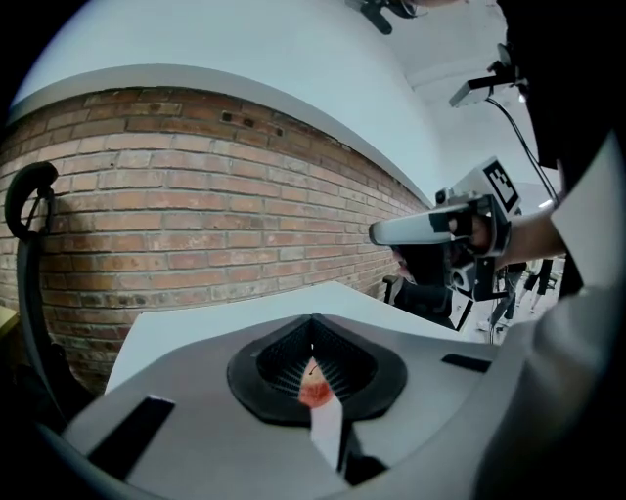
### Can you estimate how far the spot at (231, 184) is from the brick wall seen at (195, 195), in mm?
113 mm

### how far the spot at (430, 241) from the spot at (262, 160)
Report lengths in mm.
519 mm

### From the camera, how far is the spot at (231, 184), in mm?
403 mm

